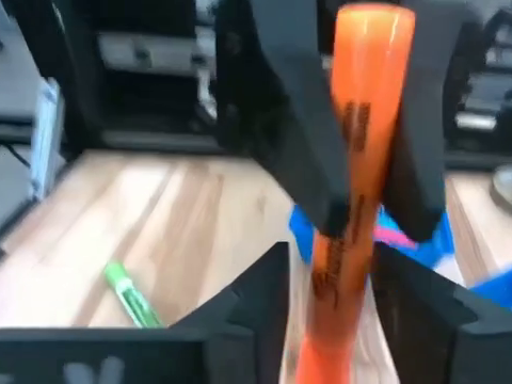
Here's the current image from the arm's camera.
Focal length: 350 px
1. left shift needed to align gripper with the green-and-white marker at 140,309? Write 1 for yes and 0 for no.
1
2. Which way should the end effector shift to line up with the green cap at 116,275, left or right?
left
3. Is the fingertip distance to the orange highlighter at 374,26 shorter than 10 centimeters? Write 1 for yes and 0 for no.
1
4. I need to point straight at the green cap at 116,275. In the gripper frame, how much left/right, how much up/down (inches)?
7.1 inches left, then 5.2 inches down
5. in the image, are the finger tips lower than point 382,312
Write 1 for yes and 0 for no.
0
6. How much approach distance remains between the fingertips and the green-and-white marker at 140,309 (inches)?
5.8 inches
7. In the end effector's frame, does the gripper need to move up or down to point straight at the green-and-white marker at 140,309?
down
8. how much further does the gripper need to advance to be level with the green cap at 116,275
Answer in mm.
182 millimeters
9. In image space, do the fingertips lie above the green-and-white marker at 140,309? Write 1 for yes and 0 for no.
1
